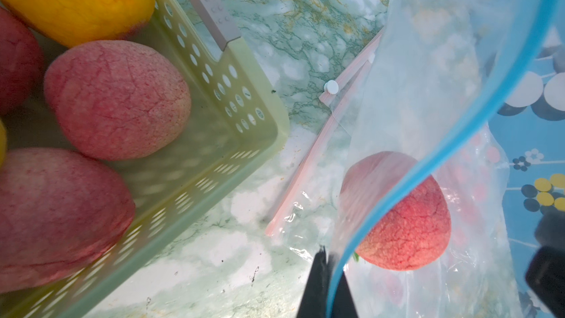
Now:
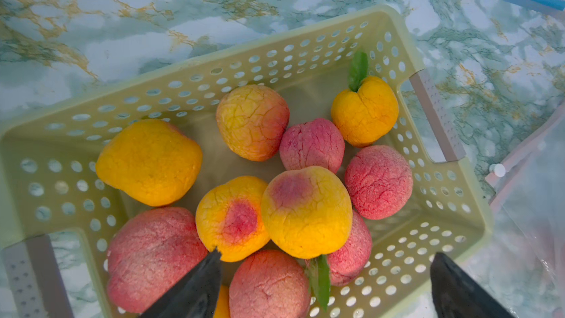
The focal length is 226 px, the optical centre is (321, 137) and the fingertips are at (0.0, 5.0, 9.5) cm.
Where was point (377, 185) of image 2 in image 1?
[87, 95]
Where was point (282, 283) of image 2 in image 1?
out of view
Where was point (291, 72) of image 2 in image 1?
out of view
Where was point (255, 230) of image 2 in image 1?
out of view
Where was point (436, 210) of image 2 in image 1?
[246, 133]
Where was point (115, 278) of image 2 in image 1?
out of view
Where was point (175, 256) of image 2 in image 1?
out of view
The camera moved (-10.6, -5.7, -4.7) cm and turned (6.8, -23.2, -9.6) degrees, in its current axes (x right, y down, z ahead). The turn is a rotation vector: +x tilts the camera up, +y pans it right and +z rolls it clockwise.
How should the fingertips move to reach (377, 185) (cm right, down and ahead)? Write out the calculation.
In image 1: (87, 95)
Lens distortion: small
With the camera's turn undone = (87, 95) rotated by (-6.8, 23.2, 9.6) degrees = (233, 107)
Shift in x = 233 − 377 = -144 px
Pixels from centre = 233 − 321 = -88 px
Depth = (focal length × move right − pixels from centre × move ahead) / shift = (226 × (-10.6) − (-88) × (-4.7)) / (-144) = (-2395.6 − 413.6) / (-144) = -2809.2 / (-144) = 19.5 cm
Right of the camera ≈ 4.8 cm
Down from the camera ≈ 3.9 cm
Offset = (right, down, depth) − fingertips = (4.8, 3.9, 19.5) − (0.0, 5.0, 9.5) = (4.8, -1.1, 10.0) cm
Between the fingers? no
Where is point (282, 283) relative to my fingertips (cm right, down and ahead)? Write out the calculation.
In image 1: out of view, so can't triangulate
Estimated depth ≈ 17.5 cm
Right of the camera ≈ -3.1 cm
Down from the camera ≈ 10.6 cm
Offset = (right, down, depth) − fingertips = (-3.1, 10.6, 17.5) − (0.0, 5.0, 9.5) = (-3.1, 5.6, 8.0) cm
Between the fingers? no
